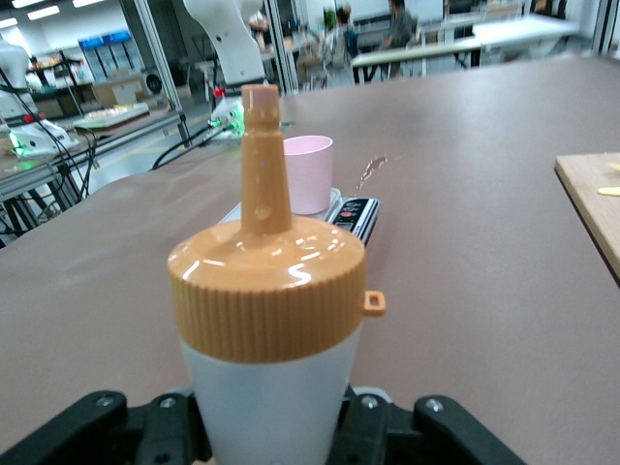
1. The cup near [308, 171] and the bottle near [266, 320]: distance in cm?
My estimate is 36.9 centimetres.
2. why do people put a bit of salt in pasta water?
it seasons the pasta while it cooks.
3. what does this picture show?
a close-up of a squeeze bottle at a robot gripper over a brown table, with a pink cup behind it and a lab-like room in the background.
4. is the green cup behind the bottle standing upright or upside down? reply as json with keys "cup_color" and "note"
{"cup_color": "pink", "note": "there's no green cup behind the bottle, the one there is pink"}
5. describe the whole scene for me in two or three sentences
a white squeeze bottle with an orange nozzle cap is held up close between black gripper fingers, over a big brownish table. behind it there's a pink cup, and a wooden board sits off to the right. in the background there are white robot arms, more tables and a couple of people in a bright indoor workspace.
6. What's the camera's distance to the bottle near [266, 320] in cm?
About 7.6 centimetres from the camera.
